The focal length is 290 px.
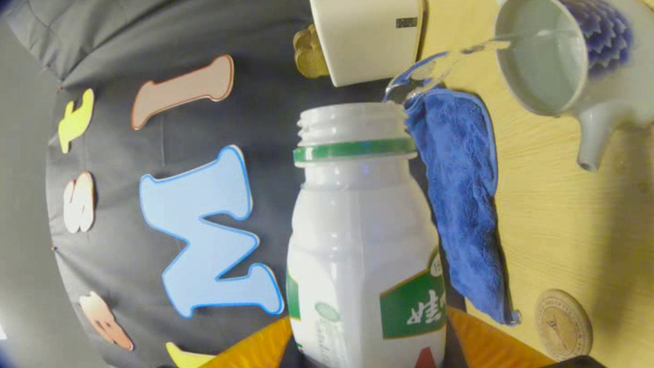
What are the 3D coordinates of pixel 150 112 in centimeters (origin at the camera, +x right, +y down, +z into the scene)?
(-52.7, -23.5, 71.2)

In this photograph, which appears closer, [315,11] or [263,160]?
[315,11]

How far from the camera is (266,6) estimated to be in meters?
0.662

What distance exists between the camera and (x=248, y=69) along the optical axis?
0.648 metres

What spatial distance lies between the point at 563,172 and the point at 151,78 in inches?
39.69

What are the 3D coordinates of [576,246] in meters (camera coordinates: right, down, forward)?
(0.208, 0.061, 0.169)

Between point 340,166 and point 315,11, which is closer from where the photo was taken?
point 340,166

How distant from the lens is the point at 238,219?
1.997 ft

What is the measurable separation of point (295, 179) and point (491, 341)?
533 millimetres

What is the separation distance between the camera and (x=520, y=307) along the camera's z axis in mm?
280

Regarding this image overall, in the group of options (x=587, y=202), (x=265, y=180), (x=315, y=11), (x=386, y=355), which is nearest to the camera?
(x=386, y=355)

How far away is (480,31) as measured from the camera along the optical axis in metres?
0.249

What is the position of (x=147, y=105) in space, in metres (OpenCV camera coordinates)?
(-0.552, -0.262, 0.719)

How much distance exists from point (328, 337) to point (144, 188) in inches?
30.77

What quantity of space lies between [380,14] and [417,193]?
17.10 inches

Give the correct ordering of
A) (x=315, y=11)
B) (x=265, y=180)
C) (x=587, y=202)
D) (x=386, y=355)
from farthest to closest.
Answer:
1. (x=265, y=180)
2. (x=315, y=11)
3. (x=587, y=202)
4. (x=386, y=355)

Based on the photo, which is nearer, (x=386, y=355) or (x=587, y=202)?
(x=386, y=355)

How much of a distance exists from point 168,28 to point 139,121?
392 millimetres

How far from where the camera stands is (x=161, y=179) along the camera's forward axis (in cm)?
66.8

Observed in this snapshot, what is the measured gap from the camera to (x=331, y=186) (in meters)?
0.085

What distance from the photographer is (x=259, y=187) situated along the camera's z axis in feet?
1.996

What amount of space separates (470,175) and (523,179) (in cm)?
9.5

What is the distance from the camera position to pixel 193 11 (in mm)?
731
